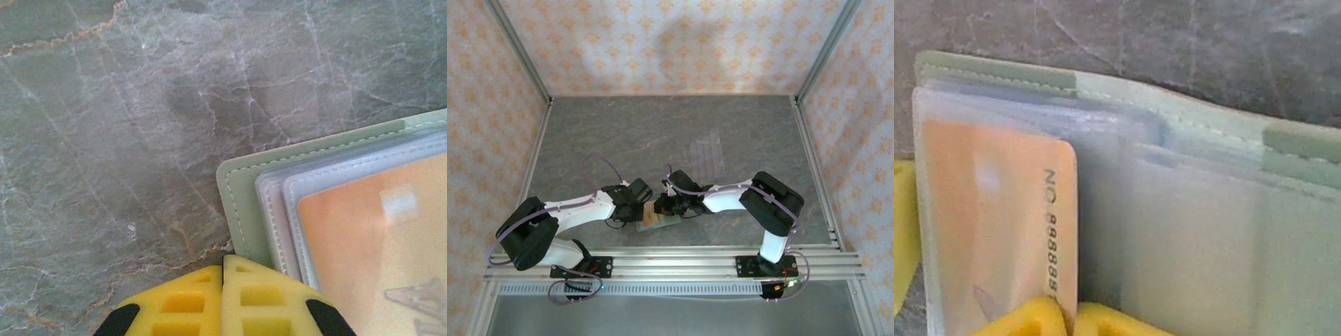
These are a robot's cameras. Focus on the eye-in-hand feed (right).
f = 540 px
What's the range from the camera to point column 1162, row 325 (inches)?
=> 3.7
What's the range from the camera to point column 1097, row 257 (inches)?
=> 3.9
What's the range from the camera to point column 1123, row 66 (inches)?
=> 3.6
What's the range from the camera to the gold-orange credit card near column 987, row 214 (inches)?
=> 4.3
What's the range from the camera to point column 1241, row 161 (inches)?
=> 3.1
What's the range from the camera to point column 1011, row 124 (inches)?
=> 4.1
